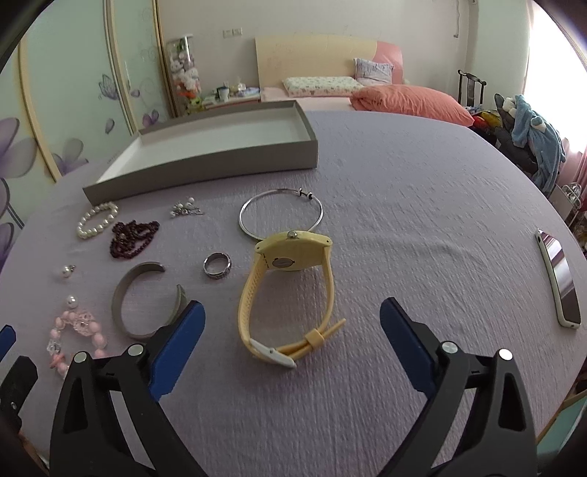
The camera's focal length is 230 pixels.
What is the depth value of the small silver charm located at 185,208? Tell me briefly. Answer "n/a" if you can't see it. Answer: Somewhere near 209 millimeters.
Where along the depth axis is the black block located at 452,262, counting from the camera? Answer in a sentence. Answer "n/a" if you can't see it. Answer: n/a
What's the spatial distance between the grey cuff located at 141,297 and the spot at pixel 196,83? Tell me briefly. Answer "n/a" if you can't see it. Answer: Estimated: 2142 millimeters.
Depth of the grey tray located at 206,164 from the viewer? Tell me briefly. Answer "n/a" if you can't see it. Answer: 223 millimeters from the camera.
Where in the image do you see a yellow watch, and how far from the camera (in millimeters)? Answer "n/a" if you can't see it. Answer: 290,290, 148 millimeters
